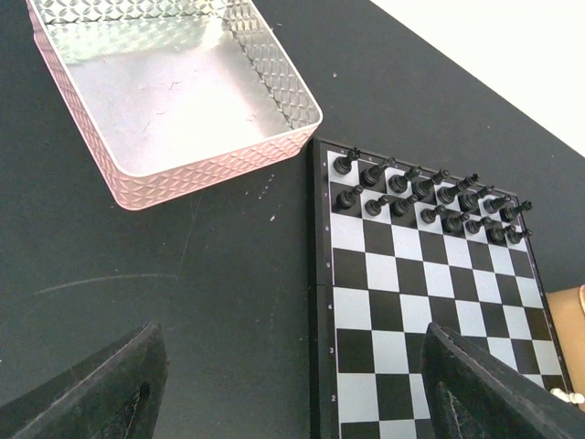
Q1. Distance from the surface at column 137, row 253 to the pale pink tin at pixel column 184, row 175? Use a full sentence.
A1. In the real scene, the pale pink tin at pixel column 184, row 175 and the surface at column 137, row 253 are separated by 63 mm, point to point.

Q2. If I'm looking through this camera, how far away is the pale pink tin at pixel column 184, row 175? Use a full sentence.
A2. The camera is separated from the pale pink tin at pixel column 184, row 175 by 243 mm.

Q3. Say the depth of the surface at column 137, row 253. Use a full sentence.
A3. The estimated depth of the surface at column 137, row 253 from the camera is 247 mm.

